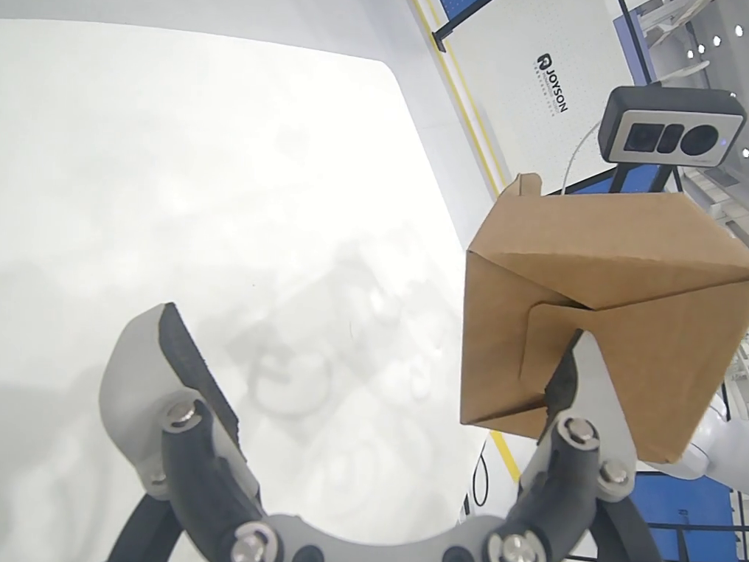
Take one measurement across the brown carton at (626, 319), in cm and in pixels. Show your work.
Real size ~ 8.4 cm
Opposite edges: (465, 287), (738, 342)
Size in pixels = sqrt((738 - 465)**2 + (342 - 287)**2) = 278 px
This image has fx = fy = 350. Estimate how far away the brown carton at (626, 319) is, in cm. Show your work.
Depth = focal length * real size / size in pixels = 350 * 8.4 / 278 = 10.6 cm
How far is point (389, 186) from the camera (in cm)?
47.6
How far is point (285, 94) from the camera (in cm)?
35.4
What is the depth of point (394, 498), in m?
0.37
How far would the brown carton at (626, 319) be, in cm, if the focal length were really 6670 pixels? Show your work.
Depth = focal length * real size / size in pixels = 6670 * 8.4 / 278 = 201.5 cm
